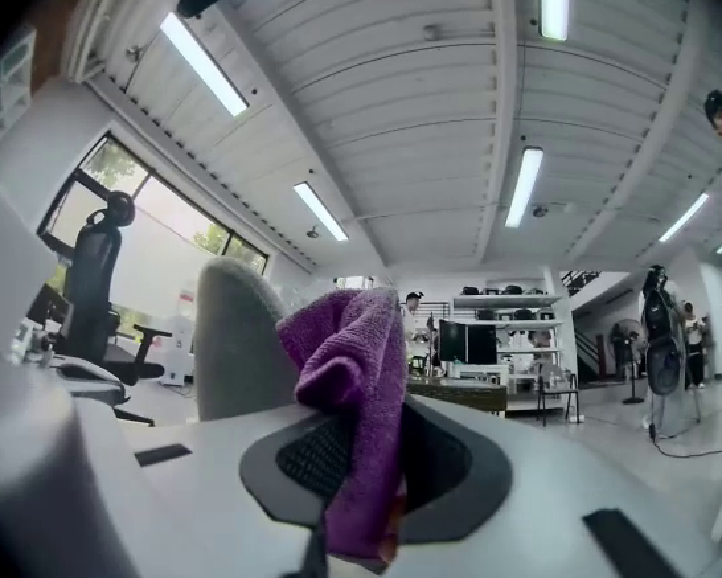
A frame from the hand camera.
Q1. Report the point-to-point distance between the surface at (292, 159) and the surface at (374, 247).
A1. 2.03 m

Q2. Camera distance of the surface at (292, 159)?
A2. 2.33 m

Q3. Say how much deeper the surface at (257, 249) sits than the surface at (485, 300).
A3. 1.02 m

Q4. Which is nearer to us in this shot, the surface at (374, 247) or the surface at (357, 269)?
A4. the surface at (374, 247)

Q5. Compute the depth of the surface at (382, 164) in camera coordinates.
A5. 2.25 m

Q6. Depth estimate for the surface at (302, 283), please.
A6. 4.85 m

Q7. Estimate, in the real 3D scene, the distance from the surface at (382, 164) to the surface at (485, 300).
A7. 2.64 m

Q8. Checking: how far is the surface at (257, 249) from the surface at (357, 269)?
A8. 2.23 m

